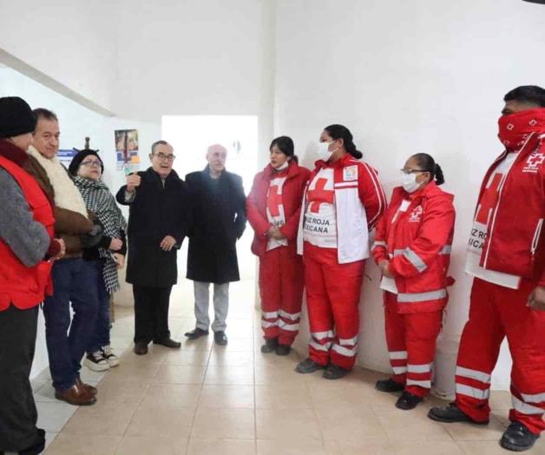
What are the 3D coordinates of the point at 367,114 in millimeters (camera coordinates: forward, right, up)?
(2855, 635, 756)

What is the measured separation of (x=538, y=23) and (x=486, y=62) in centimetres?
34

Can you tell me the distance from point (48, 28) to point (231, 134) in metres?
3.02

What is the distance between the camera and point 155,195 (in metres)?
3.02

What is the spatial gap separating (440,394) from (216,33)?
3.61 metres

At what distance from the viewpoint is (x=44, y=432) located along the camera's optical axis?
6.51 feet

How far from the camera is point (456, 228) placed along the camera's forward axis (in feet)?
8.56

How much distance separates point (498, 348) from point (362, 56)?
197cm

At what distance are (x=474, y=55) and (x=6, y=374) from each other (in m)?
2.88

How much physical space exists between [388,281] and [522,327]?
28.4 inches

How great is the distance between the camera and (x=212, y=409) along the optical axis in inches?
92.9

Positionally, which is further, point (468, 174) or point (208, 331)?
point (208, 331)

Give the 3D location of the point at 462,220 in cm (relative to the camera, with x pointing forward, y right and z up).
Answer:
(259, 115, 4)

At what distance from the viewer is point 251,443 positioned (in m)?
2.06

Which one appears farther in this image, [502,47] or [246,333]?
[246,333]

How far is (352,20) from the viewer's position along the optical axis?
113 inches

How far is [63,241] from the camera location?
2.02m

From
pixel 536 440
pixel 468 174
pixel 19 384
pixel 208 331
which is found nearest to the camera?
pixel 19 384

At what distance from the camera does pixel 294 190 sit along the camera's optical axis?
302 centimetres

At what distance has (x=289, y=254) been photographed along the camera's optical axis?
302 cm

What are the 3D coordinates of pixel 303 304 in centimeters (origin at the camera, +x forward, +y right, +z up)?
(332, 24, -60)

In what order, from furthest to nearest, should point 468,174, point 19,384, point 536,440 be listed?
point 468,174, point 536,440, point 19,384
